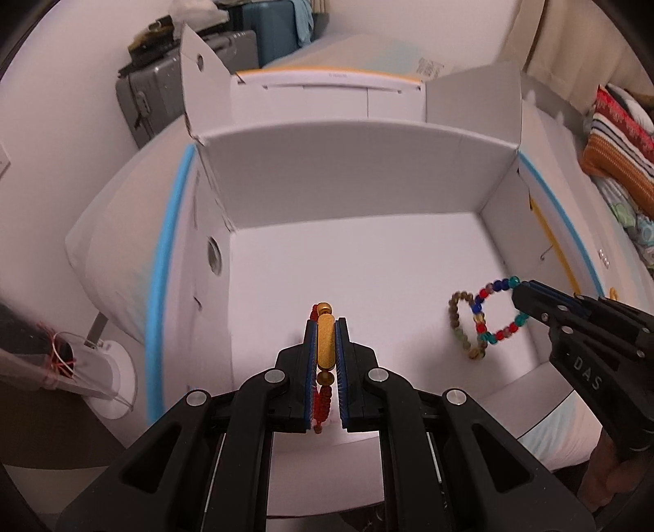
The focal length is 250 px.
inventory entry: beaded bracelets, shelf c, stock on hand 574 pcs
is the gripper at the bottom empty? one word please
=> no
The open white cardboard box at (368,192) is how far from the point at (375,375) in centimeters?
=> 20.7 cm
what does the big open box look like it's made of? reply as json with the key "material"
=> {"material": "cardboard"}
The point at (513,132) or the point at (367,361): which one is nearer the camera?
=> the point at (367,361)
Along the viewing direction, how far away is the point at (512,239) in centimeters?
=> 24.2 cm
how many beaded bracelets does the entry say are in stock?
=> the entry lists 574 pcs in stock.
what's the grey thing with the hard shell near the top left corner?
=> a suitcase
